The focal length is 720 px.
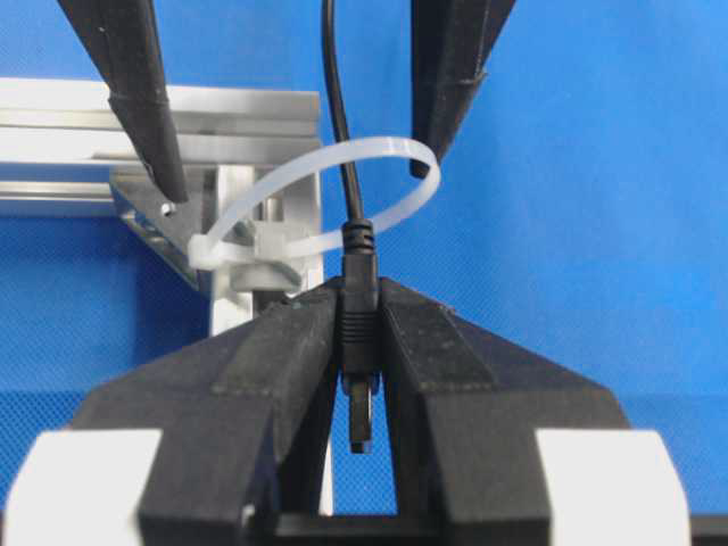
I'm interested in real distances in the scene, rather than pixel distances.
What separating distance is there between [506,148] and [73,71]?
15.5 centimetres

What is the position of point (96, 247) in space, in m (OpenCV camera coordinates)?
(-0.078, -0.006, 0.221)

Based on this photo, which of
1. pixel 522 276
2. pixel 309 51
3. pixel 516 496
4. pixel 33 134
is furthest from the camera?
pixel 309 51

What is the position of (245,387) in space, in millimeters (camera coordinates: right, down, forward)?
(-11, 13, 78)

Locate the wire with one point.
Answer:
(338, 102)

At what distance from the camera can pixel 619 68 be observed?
0.957 ft

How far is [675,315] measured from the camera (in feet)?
0.779

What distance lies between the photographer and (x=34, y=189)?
21.3 centimetres

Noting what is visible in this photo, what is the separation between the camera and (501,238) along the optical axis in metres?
0.243

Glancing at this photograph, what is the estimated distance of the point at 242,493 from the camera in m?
0.062

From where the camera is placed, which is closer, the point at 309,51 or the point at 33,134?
the point at 33,134

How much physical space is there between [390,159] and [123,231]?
0.092 metres

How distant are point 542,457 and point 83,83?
0.627 ft

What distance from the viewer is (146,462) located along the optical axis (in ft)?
0.215

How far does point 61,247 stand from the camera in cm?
21.9

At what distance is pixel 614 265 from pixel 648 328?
2.4cm

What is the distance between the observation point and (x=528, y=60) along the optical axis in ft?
0.938

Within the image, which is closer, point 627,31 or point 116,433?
point 116,433
